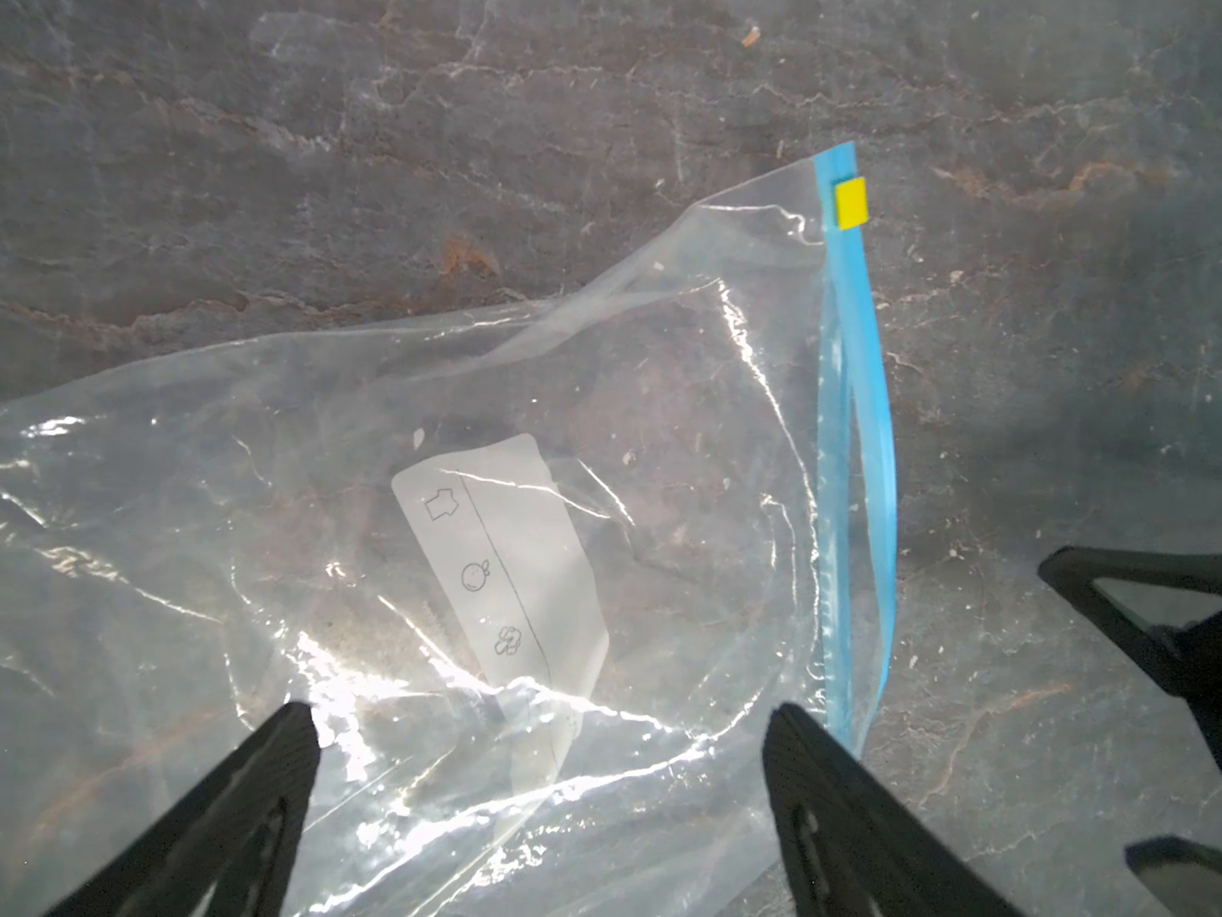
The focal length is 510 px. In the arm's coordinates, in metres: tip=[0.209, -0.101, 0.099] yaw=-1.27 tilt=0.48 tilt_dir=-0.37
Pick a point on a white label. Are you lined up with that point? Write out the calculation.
White label: pixel (501, 564)
Going straight down, the gripper lands at: (450, 570)
Gap right in the image ~ 0.019 m
Gap up in the image ~ 0.000 m
Image right, in the arm's axes = (cos(yaw), sin(yaw)) = (cos(-1.27), sin(-1.27)) = (0.296, -0.955)
Image up, in the arm's axes = (-sin(yaw), cos(yaw)) = (0.955, 0.296)
Move = gap right * image right + gap up * image up = 0.019 * (0.296, -0.955) + 0.000 * (0.955, 0.296) = (0.006, -0.018) m
New position = tip + move = (0.209, -0.101) + (0.006, -0.018) = (0.215, -0.119) m
Length of the move = sqrt(0.006**2 + (-0.018)**2) = 0.019 m
Lined up (within 0.02 m)? 0.019 < 0.02, so yes
